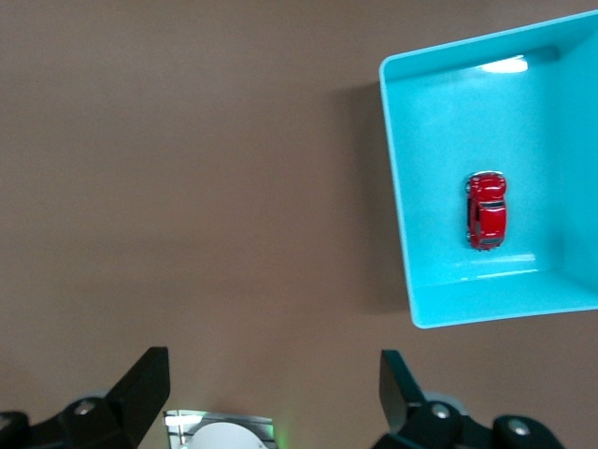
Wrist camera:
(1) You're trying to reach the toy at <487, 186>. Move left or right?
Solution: right
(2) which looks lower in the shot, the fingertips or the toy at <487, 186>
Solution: the fingertips
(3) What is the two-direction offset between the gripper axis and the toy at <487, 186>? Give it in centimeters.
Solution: right 25.9 centimeters, then up 7.5 centimeters
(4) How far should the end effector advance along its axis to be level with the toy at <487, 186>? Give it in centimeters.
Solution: 31.9 centimeters
